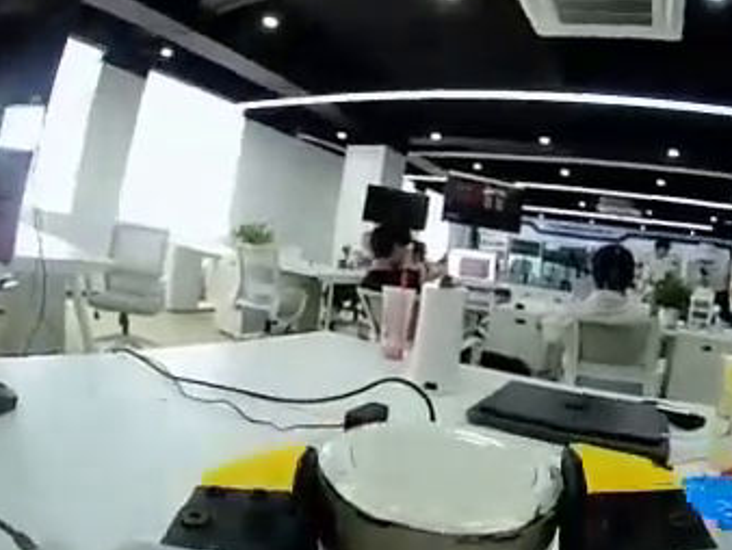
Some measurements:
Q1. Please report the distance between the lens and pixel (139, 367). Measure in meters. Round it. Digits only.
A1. 0.8

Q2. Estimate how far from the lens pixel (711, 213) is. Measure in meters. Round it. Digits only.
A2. 4.6

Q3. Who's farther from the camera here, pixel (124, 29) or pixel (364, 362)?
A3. pixel (124, 29)

